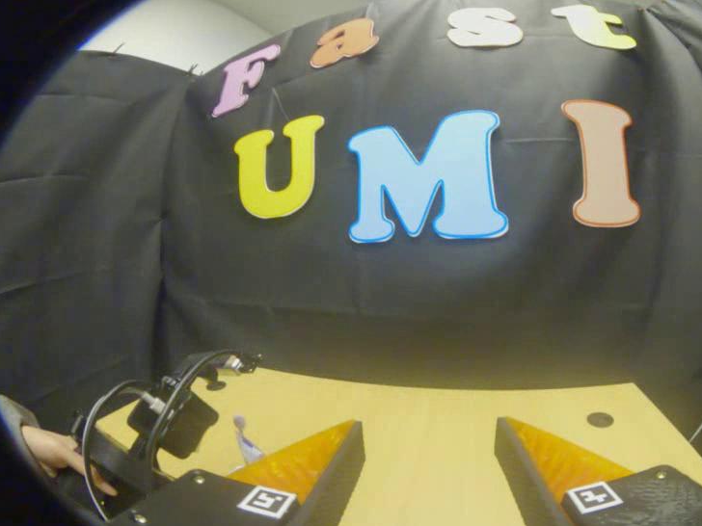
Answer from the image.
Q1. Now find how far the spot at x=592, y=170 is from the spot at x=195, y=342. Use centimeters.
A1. Looks like 130.6 centimeters.

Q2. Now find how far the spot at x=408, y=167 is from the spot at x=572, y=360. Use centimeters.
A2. Looks like 58.9 centimeters.

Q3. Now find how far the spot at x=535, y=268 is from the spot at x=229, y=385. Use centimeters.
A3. Looks like 74.9 centimeters.

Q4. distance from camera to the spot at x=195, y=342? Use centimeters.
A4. 102.2 centimeters.

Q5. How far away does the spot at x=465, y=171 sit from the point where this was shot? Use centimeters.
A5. 56.7 centimeters.

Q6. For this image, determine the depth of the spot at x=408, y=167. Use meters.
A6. Close to 0.637 meters.

